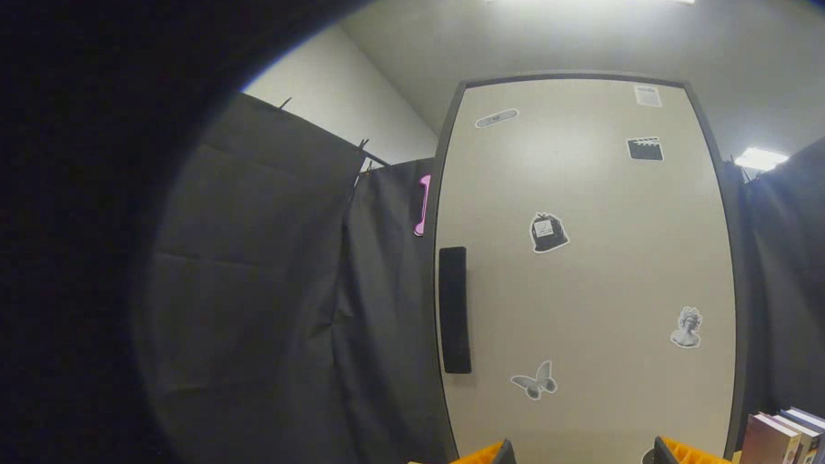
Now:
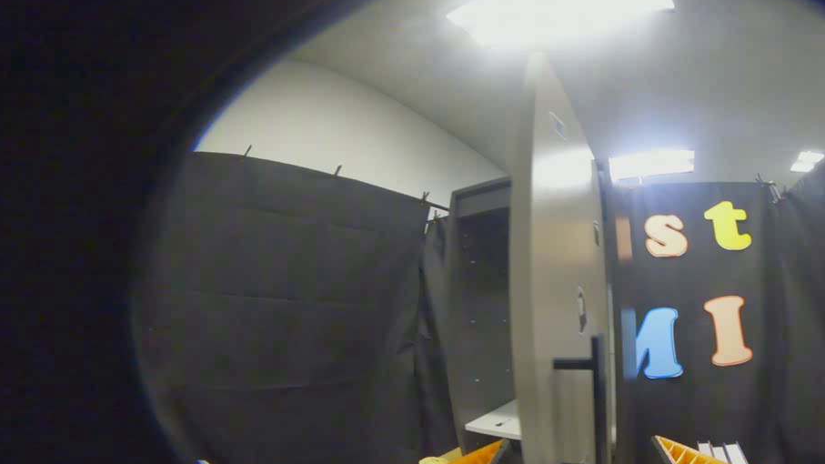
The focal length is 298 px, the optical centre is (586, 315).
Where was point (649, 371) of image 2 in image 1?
hidden
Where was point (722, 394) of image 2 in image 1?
hidden
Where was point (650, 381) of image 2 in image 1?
hidden
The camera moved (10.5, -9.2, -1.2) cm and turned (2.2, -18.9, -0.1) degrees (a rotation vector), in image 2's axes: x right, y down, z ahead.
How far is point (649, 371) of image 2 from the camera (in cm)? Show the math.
Match in image 1: hidden, so can't triangulate
Depth by eye ≈ 93.6 cm
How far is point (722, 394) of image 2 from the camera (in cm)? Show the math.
Match in image 1: hidden, so can't triangulate
Depth by eye ≈ 88.4 cm
